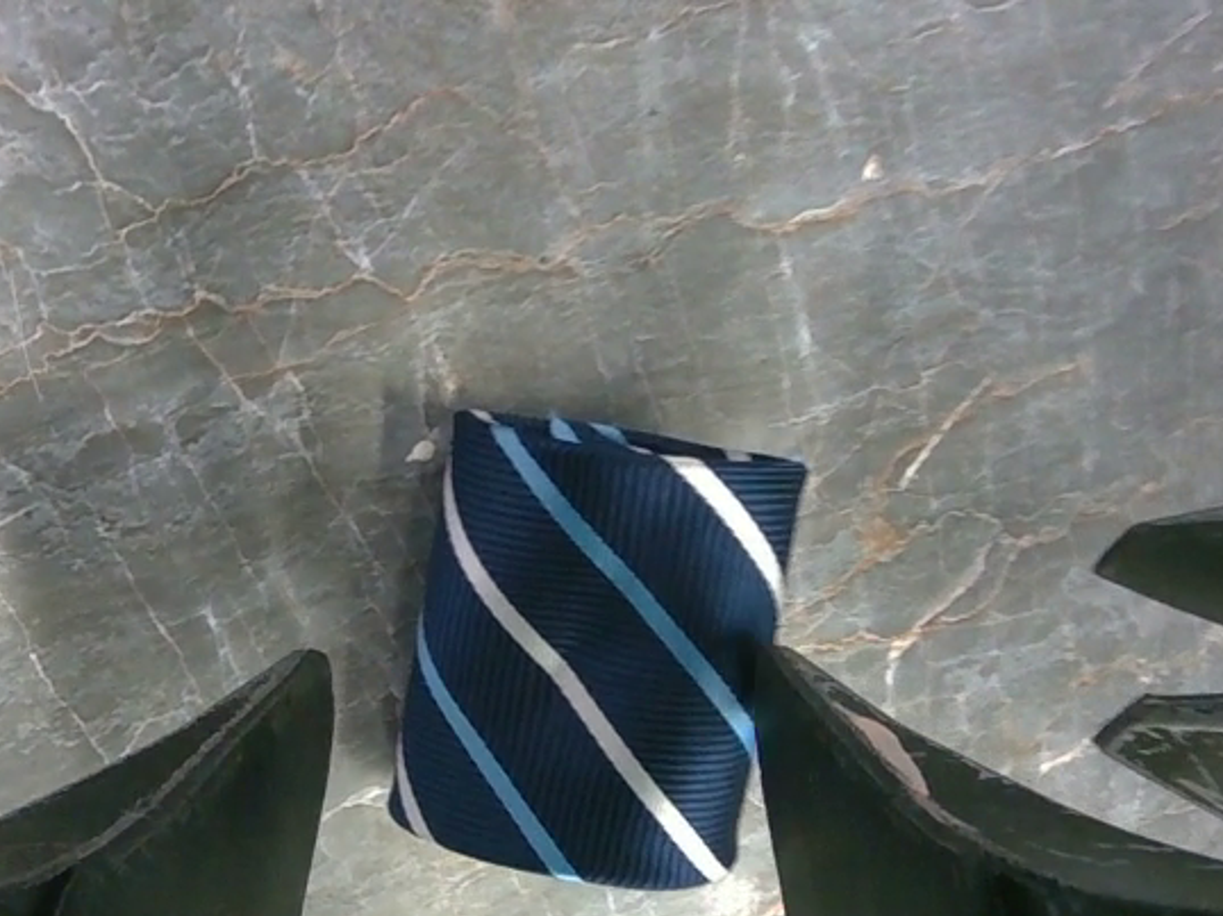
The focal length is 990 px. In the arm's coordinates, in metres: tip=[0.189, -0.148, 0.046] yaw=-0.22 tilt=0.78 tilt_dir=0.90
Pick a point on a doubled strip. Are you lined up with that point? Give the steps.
Doubled strip: pixel (539, 648)
Going straight down, the gripper lands at: (539, 670)
Offset right in the image ≈ -0.001 m
Offset up in the image ≈ 0.004 m
Image right, in the arm's axes = (cos(yaw), sin(yaw)) = (cos(-0.22), sin(-0.22)) = (0.976, -0.218)
Image up, in the arm's axes = (-sin(yaw), cos(yaw)) = (0.218, 0.976)
Move = offset right · image right + offset up · image up = -0.001 · (0.976, -0.218) + 0.004 · (0.218, 0.976) = (0.000, 0.004) m
New position = tip + move = (0.189, -0.148) + (0.000, 0.004) = (0.189, -0.144) m
Length of the move = √(0.000² + 0.004²) = 0.004 m
Lined up (within 0.02 m)? 0.004 < 0.02, so yes
